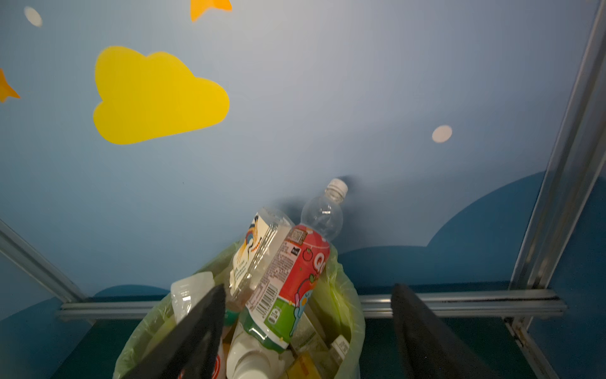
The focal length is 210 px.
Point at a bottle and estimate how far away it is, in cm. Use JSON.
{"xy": [272, 313], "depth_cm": 23.2}
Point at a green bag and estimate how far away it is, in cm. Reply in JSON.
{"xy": [335, 305], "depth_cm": 28.9}
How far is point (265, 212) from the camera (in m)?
0.32
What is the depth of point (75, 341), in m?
0.65
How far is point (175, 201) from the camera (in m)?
0.43
